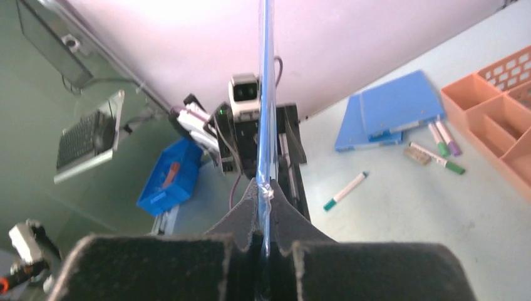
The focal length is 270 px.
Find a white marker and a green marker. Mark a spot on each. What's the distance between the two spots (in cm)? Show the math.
White marker: pixel (360, 178), depth ≈ 60.2 cm
Green marker: pixel (452, 166), depth ≈ 49.8 cm
Gap in the image plane ≈ 14.1 cm
Depth gap = 60.2 − 49.8 = 10.4 cm
Straight-line distance = √(gap in the image plane² + depth gap²) = √(14.1² + 10.4²) = 17.5 cm
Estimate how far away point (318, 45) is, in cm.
81.3
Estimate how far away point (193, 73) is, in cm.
85.8
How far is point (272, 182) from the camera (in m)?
0.13
